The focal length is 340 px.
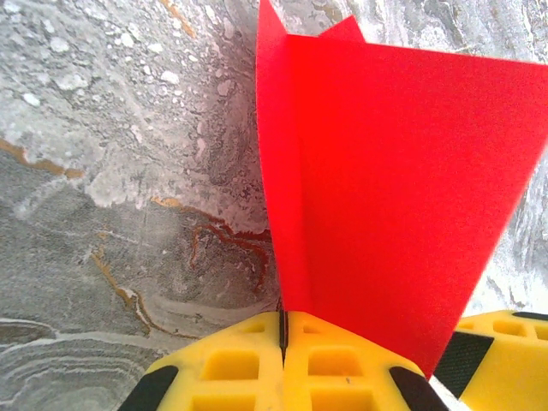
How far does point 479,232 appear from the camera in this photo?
0.080 m

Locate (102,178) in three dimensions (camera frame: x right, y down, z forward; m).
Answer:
(-0.042, -0.007, 0.079)

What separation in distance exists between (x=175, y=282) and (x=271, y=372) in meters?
0.041

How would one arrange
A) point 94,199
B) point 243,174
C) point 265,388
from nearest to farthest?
point 265,388 < point 94,199 < point 243,174

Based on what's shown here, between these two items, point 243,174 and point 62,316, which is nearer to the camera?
point 62,316

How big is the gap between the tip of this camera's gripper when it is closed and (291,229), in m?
0.030

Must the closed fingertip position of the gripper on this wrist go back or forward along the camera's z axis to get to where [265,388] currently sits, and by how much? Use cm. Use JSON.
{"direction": "back", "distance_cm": 3.6}

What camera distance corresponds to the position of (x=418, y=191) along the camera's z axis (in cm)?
8.4

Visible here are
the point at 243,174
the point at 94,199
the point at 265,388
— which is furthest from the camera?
the point at 243,174

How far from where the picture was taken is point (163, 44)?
0.282 ft

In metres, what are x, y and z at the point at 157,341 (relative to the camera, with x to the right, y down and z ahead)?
(-0.032, 0.036, 0.089)

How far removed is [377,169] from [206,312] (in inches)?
2.46

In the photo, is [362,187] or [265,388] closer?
[265,388]

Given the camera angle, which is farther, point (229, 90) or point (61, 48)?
point (229, 90)

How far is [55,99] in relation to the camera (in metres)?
0.073

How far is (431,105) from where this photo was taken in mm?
79

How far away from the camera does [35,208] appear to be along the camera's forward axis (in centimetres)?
7.2

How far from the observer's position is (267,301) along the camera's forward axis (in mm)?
111

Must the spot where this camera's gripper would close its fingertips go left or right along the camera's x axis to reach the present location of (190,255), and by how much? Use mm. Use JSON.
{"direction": "left", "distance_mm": 26}

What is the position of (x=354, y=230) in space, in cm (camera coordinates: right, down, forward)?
(2.2, 0.7, 9.6)

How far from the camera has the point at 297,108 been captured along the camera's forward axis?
101mm

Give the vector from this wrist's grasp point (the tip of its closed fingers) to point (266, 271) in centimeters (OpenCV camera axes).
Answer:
(-0.5, -1.4, 1.7)

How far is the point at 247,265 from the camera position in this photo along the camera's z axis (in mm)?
105

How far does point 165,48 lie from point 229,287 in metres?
0.069

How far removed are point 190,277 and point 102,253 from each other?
0.024 metres

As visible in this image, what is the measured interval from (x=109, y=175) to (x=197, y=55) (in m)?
0.040

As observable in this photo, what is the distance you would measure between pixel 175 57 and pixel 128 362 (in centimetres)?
8.0
